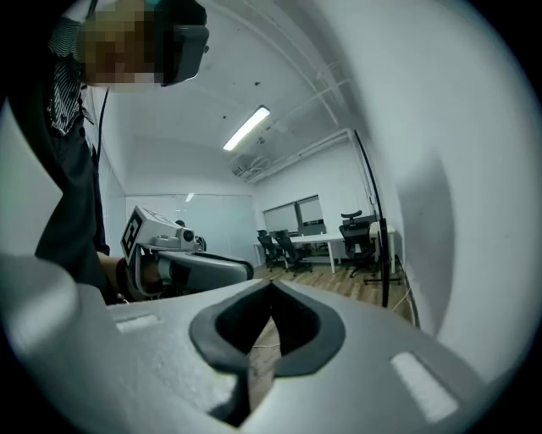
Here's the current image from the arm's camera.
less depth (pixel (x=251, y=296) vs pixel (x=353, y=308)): pixel (x=353, y=308)
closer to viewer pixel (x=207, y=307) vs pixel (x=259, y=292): pixel (x=207, y=307)
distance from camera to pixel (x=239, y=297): 7.6 cm
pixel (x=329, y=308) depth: 6.3 cm
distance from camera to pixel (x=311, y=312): 6.4 cm
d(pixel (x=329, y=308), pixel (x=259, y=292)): 5.1 cm
